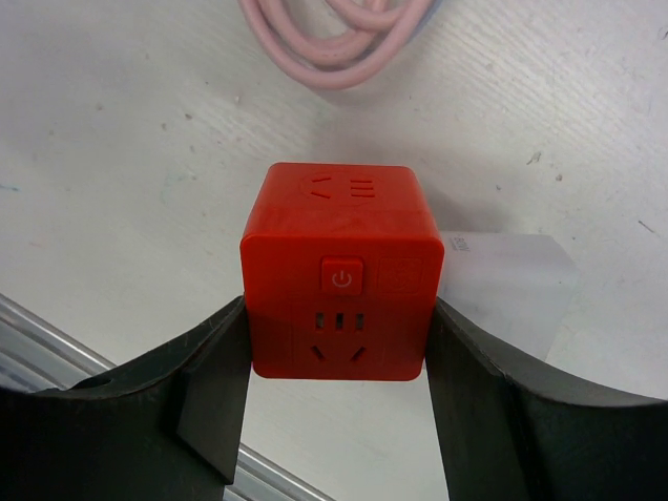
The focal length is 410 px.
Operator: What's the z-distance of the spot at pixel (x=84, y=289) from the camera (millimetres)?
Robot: It's roughly 271 mm from the lens.
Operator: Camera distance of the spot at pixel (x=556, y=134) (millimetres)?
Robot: That's 182 mm.
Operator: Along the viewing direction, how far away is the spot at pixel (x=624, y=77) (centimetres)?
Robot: Depth: 16.9 cm.
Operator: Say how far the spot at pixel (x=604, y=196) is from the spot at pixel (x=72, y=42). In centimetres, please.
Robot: Roughly 26.9 cm.
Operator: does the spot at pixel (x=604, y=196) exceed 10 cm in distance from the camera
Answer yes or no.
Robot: yes
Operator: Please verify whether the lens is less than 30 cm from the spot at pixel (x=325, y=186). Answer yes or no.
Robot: yes
